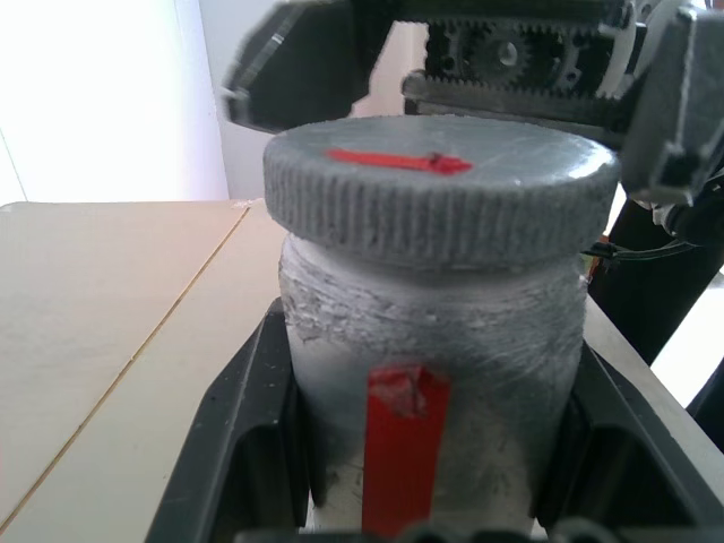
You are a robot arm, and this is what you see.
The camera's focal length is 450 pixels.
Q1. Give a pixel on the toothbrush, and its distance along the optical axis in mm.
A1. I don't see any toothbrush in this image.

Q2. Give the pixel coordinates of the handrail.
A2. I can't spot any handrail.

Q3. Compute the depth of the spot at (568,84) in camera coordinates. Use mm.
A3. About 101 mm.

Q4. Give a pixel on a jar, and its distance along the optical axis in mm.
A4. (430,375), 54 mm

Q5. What's the depth of the spot at (589,77) in this frame in mm?
A5. About 99 mm.

